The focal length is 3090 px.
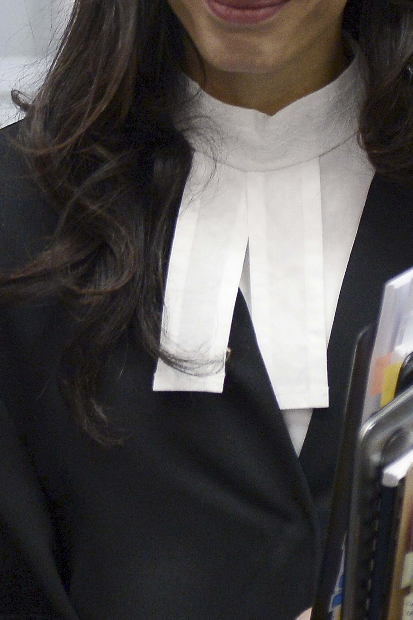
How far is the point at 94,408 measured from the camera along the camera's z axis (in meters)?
2.76

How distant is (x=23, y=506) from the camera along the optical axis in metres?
2.81

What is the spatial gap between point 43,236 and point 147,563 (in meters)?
0.34

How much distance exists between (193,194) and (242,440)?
0.94 ft

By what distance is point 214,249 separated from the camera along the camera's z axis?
9.48ft

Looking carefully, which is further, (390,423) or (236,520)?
(236,520)

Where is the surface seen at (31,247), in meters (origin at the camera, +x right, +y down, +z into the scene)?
(-0.16, -0.06, 2.89)

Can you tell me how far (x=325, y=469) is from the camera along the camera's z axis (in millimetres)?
2793

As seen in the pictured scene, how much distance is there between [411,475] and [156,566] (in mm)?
644

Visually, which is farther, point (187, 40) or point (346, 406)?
point (187, 40)

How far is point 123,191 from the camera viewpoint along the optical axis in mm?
2908

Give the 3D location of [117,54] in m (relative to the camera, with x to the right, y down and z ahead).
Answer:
(-0.08, -0.24, 2.94)

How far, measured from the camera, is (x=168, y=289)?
2.85 meters

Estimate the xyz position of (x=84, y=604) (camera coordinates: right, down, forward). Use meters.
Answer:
(-0.11, 0.27, 2.81)

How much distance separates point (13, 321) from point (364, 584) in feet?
2.18

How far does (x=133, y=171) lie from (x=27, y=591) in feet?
1.35

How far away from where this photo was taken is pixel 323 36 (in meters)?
3.00

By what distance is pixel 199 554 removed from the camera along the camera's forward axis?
2.77m

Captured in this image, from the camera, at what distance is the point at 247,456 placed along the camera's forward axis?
9.06 feet

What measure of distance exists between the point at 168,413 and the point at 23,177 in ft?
1.00

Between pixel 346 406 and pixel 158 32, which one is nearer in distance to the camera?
pixel 346 406
